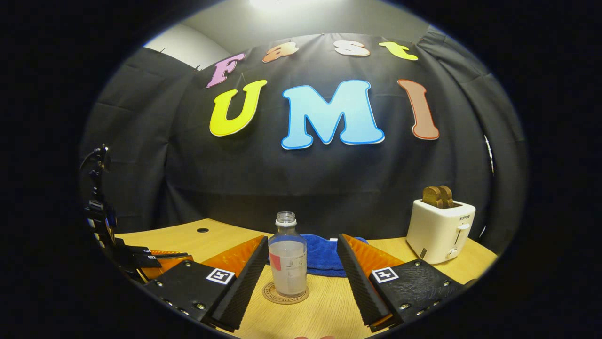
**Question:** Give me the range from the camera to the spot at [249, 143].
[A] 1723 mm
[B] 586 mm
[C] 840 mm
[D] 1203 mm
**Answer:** B

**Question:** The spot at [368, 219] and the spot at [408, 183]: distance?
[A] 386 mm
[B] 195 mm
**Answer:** B

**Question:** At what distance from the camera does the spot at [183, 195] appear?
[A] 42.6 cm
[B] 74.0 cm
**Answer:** B

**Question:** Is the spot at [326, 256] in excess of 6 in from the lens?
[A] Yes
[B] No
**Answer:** A

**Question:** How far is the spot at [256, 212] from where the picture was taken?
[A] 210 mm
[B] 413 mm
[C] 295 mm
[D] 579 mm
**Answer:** D

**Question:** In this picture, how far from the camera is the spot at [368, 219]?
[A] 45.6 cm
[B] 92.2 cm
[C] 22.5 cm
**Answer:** A

